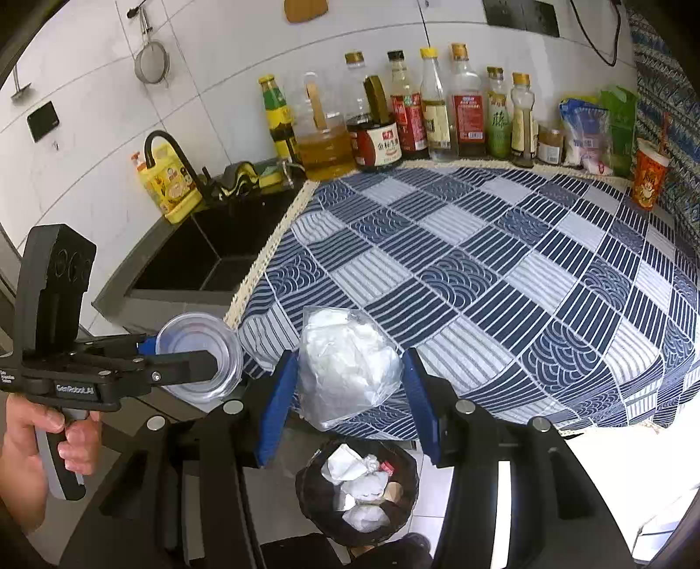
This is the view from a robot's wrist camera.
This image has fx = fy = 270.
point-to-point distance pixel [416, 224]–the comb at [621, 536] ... not in this picture
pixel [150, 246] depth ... 602 mm
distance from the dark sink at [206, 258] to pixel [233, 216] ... 197 mm
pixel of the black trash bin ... [357, 495]
